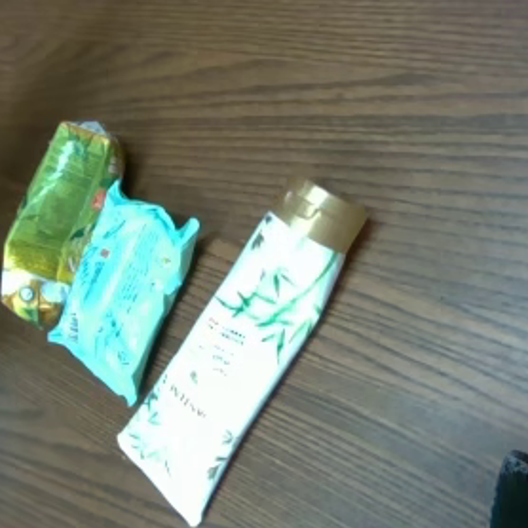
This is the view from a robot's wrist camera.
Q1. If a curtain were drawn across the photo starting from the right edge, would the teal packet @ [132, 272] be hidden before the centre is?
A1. No

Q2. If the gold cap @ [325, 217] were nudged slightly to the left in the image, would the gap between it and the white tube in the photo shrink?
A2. Yes

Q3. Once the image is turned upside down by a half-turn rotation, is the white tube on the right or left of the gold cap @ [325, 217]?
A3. Right

